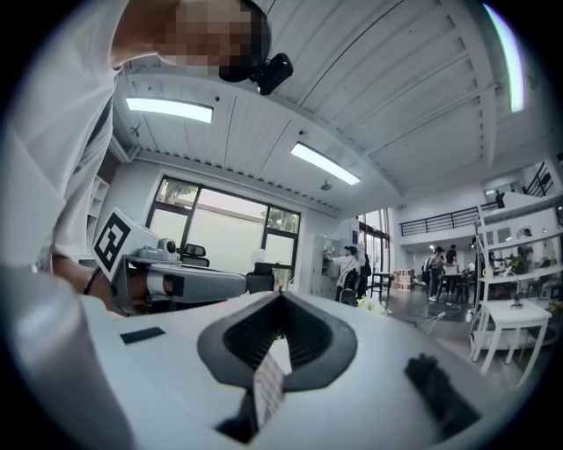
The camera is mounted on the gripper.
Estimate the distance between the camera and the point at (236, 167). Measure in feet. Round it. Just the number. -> 8
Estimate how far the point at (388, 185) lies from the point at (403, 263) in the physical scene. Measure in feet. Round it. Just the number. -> 18
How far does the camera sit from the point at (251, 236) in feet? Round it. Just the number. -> 10
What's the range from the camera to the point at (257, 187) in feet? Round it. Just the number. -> 9
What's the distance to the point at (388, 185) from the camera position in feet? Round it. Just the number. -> 7
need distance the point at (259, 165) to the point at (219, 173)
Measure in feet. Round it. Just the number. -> 3
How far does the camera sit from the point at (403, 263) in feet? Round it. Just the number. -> 16
